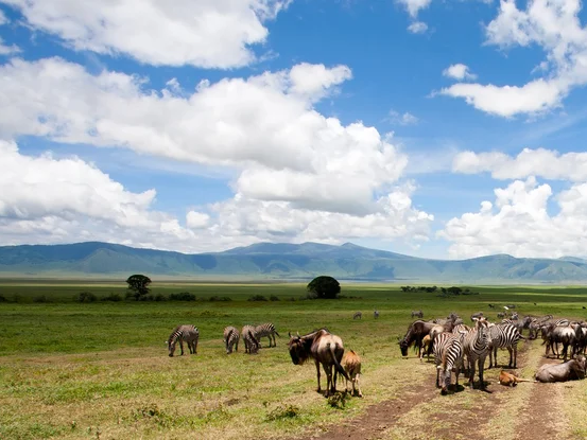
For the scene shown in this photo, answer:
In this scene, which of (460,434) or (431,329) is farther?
(431,329)

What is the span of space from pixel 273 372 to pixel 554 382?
14.2 meters

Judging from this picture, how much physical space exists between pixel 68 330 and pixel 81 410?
3453 cm

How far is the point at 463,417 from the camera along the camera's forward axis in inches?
647

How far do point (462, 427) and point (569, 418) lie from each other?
3.98m

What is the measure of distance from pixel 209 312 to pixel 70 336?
30.7m

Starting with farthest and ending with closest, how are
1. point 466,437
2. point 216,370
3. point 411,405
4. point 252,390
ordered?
1. point 216,370
2. point 252,390
3. point 411,405
4. point 466,437

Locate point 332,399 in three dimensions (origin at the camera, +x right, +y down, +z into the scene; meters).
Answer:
(1.53, 6.99, 18.25)

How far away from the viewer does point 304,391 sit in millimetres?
20730

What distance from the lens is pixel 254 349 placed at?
35545mm

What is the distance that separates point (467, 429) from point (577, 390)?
342 inches

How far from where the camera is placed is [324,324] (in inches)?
2186

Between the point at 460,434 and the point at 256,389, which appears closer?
the point at 460,434

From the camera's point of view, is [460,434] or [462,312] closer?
[460,434]

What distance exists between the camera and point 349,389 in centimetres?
2042

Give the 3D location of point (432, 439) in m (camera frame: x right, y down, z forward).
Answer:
(4.15, 6.58, 14.03)

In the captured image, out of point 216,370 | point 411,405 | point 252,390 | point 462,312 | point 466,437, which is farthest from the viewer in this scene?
point 462,312

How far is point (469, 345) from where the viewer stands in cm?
2109

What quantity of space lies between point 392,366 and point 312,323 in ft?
97.0

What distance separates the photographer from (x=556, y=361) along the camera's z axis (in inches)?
1140

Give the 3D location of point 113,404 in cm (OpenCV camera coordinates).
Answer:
(-750, 769, 1948)

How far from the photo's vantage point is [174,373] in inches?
1032

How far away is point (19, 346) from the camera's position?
3813 centimetres
